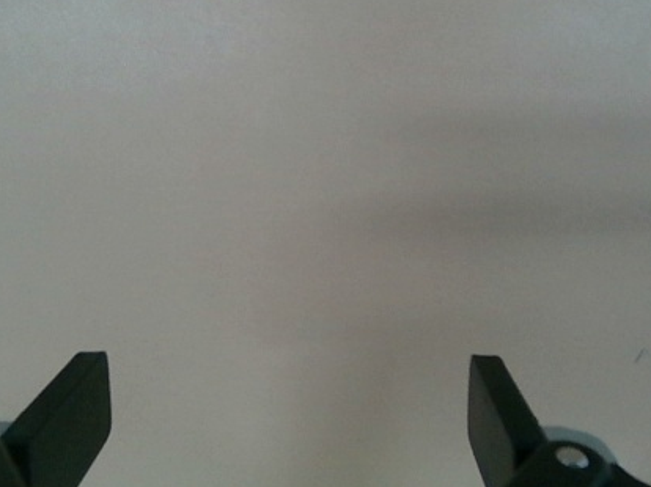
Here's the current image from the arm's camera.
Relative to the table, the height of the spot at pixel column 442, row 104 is 0.0 centimetres.
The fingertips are 46.6 centimetres off the table.
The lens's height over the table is 61.8 centimetres.
